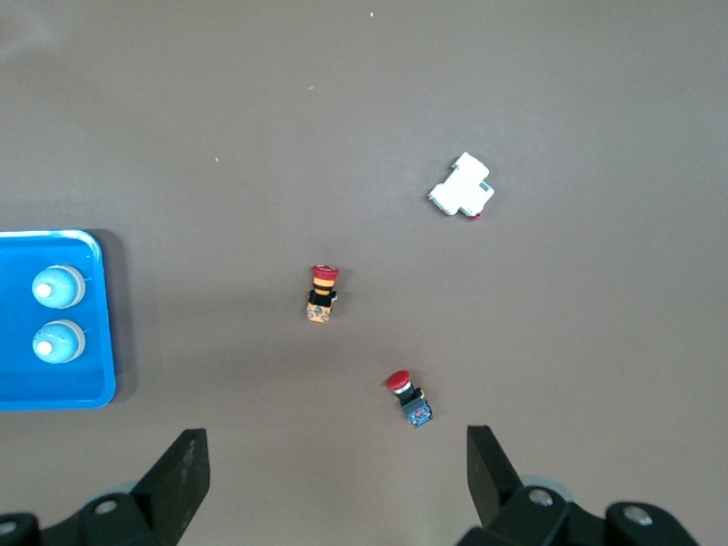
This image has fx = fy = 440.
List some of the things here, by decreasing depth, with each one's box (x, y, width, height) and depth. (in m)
1. blue tray: [0, 230, 116, 181]; 0.670 m
2. small toy figure: [387, 370, 45, 58]; 0.640 m
3. light blue bottle: [33, 320, 52, 44]; 0.627 m
4. small toy figure: [306, 265, 33, 58]; 0.624 m
5. light blue bottle: [32, 265, 53, 44]; 0.615 m
6. white toy car: [428, 152, 67, 65]; 0.592 m

